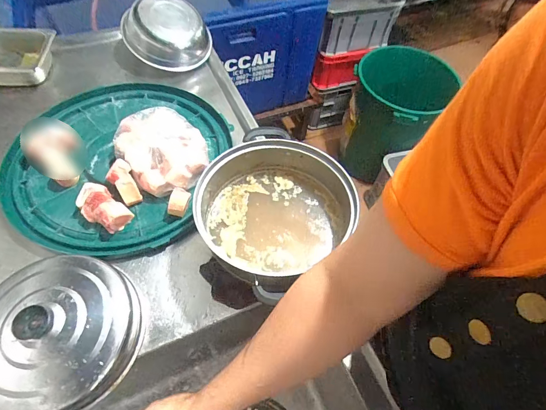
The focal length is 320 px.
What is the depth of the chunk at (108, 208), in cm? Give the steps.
Edge pixels: (81, 188), (123, 229)
Physical size ≈ 10.4 cm
Size in the image = sqrt((123 - 81)^2 + (229 - 188)^2) = 59 px
Depth = focal length * physical size / size in the image = 320 * 10.4 / 59 = 56.4 cm
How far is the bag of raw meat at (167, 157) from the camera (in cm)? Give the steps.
Edge pixels: (114, 151), (208, 152)
Physical size ≈ 18.7 cm
Size in the image = sqrt((208 - 114)^2 + (152 - 151)^2) = 94 px
Depth = focal length * physical size / size in the image = 320 * 18.7 / 94 = 63.7 cm
